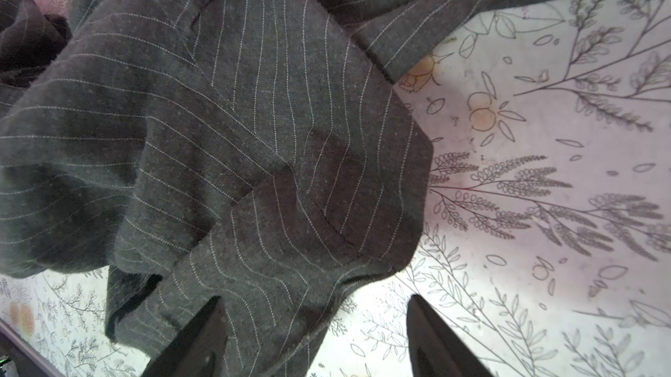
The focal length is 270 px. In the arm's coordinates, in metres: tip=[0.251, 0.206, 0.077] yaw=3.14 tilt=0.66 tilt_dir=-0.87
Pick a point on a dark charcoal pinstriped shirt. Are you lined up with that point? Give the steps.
Dark charcoal pinstriped shirt: at (195, 142)
Spot straight below the gripper: (349, 273)
Error right in the picture ≈ -0.077 m
Error up in the picture ≈ 0.059 m
Picture right, in the arm's axes = (cos(yaw), sin(yaw)) = (cos(3.14), sin(3.14)) = (-1.000, 0.002)
Picture up, in the arm's axes = (-sin(yaw), cos(yaw)) = (-0.002, -1.000)
Move = error right × picture right + error up × picture up = -0.077 × (-1.000, 0.002) + 0.059 × (-0.002, -1.000) = (0.077, -0.059) m
New position = tip + move = (0.251, 0.206) + (0.077, -0.059) = (0.328, 0.147) m
Length of the move = √(0.077² + (-0.059)²) = 0.097 m
Lined up (within 0.02 m)? 0.097 ≥ 0.02, so no
